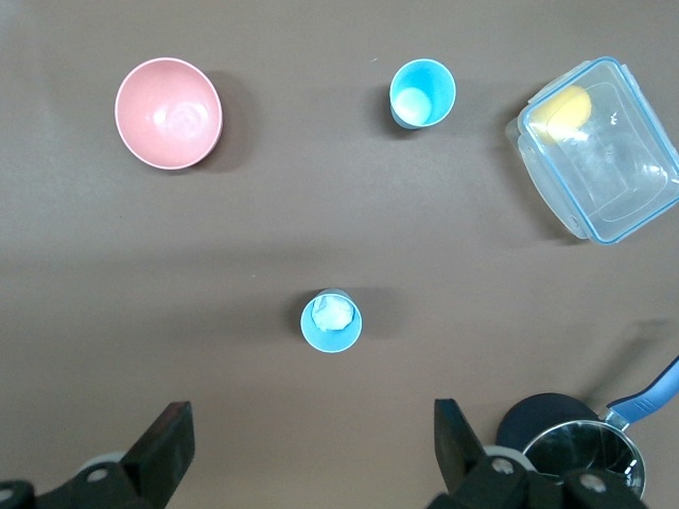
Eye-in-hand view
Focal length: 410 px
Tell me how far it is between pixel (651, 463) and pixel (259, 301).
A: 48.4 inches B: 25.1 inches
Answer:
B
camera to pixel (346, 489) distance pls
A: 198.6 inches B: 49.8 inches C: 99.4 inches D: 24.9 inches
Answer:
D
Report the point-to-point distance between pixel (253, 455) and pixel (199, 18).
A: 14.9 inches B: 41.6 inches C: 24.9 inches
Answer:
C
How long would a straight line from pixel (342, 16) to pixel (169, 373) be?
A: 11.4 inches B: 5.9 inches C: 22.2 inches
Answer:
C
